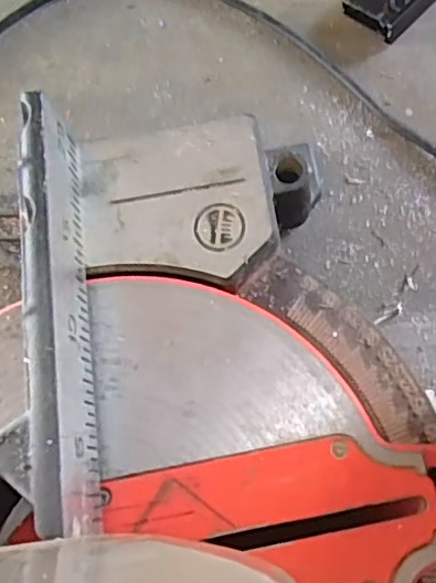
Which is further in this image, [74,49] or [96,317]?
[74,49]

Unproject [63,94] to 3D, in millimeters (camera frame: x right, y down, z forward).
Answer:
(-112, -145, 464)

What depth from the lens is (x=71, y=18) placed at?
0.476 metres

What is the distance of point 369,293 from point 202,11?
24.8 cm

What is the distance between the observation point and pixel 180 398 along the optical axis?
327 mm

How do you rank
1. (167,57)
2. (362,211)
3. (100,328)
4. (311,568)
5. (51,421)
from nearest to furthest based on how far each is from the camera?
(51,421)
(311,568)
(100,328)
(362,211)
(167,57)

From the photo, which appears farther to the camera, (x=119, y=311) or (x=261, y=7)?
(x=261, y=7)

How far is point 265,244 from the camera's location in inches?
13.53

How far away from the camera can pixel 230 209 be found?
349 mm

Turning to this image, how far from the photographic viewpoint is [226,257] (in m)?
0.343

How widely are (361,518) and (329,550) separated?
20 millimetres

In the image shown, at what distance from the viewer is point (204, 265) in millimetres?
343

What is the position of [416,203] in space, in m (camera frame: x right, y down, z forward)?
(0.133, -0.059, 0.415)

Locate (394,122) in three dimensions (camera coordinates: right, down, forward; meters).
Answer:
(0.124, -0.118, 0.427)

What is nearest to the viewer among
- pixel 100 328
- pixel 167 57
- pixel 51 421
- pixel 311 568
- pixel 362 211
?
pixel 51 421

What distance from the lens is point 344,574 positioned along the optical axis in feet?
0.995

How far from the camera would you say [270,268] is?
1.182 feet

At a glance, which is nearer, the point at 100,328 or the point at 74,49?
the point at 100,328

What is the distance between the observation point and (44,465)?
0.265 m

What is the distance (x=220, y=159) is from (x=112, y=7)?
20.5 cm

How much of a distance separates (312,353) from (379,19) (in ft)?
0.855

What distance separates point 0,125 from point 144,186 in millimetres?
161

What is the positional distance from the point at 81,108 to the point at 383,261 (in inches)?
9.49
